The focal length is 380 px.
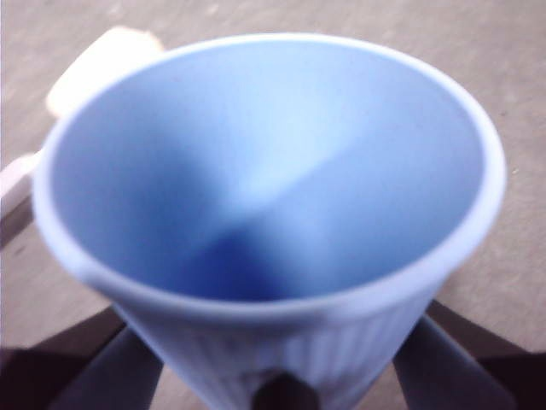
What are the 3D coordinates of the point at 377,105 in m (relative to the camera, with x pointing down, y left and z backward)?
(-0.025, -0.025, -0.098)

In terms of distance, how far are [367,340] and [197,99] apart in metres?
0.074

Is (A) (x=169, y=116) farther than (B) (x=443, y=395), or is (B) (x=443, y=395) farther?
(A) (x=169, y=116)

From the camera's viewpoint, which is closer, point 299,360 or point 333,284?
point 299,360

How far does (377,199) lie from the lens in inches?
4.23

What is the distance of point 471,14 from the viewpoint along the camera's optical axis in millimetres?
412

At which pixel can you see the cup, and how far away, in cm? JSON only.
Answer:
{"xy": [256, 171], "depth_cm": 12.1}

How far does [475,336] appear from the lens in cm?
7.8

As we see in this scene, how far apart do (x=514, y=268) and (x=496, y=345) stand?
0.171 m

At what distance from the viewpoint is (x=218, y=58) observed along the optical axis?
3.94 inches

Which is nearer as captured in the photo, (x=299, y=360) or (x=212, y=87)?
(x=299, y=360)

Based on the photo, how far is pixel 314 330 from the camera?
52mm

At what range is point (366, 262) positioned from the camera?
0.384 ft

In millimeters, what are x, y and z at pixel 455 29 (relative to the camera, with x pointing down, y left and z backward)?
(-176, -177, -391)

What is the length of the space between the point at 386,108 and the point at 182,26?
0.349 metres

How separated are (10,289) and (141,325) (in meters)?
0.190

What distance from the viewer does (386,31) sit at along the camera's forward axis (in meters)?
0.387

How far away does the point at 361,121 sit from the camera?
0.340ft
